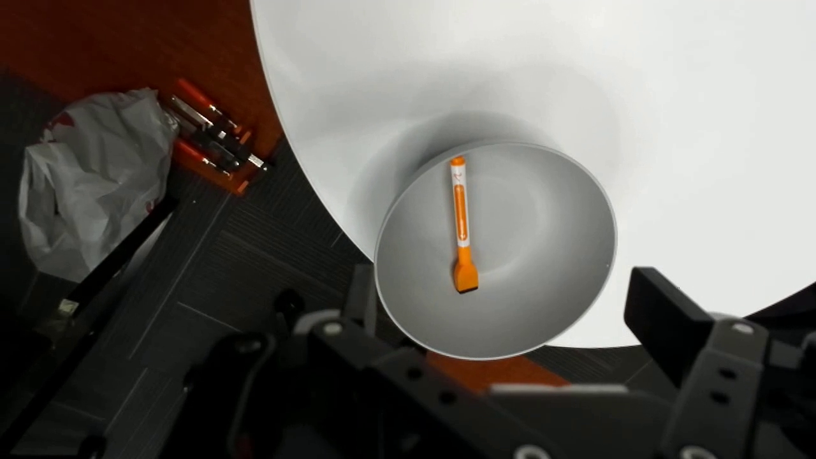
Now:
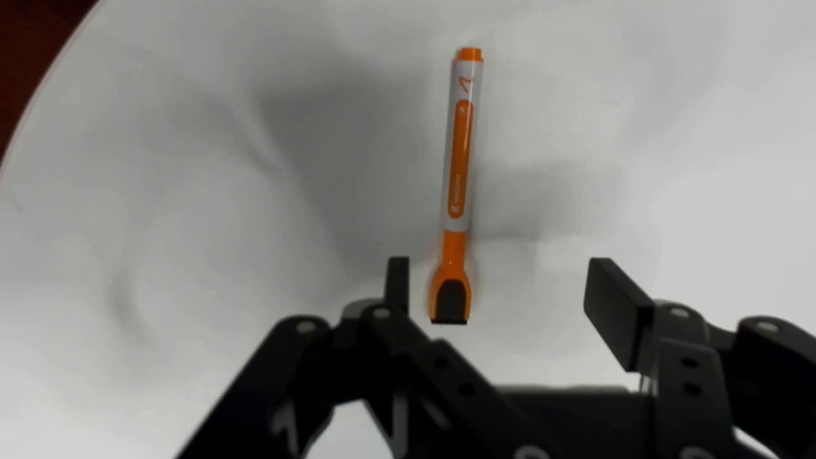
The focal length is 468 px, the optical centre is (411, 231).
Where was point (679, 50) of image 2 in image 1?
out of view
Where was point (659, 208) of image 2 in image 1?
out of view
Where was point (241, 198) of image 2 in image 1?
out of view
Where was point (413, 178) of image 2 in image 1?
out of view
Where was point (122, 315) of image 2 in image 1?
out of view
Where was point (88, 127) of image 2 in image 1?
out of view
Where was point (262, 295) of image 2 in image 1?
out of view
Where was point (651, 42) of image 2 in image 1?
out of view
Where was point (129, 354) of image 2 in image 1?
out of view
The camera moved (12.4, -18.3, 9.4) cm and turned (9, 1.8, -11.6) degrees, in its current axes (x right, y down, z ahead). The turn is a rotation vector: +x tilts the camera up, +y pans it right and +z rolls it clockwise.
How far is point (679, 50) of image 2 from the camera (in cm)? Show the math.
Match in image 1: out of view, so can't triangulate
Depth by eye ≈ 19.3 cm
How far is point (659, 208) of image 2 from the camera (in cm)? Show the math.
Match in image 1: out of view, so can't triangulate
Depth by eye ≈ 21.6 cm
